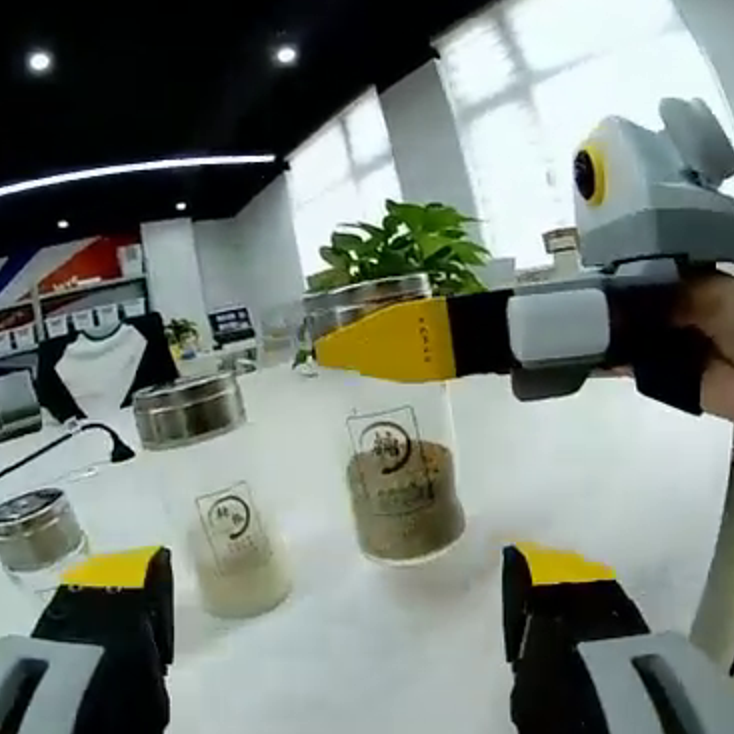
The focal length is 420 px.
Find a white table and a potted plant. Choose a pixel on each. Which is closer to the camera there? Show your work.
White table: pixel (349, 691), depth: about 13.0 cm
Potted plant: pixel (399, 251), depth: about 81.5 cm
Compare the depths: 13.0 < 81.5
Closer: white table
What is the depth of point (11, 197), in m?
3.287
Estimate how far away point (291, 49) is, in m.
2.226
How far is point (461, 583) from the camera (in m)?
0.187
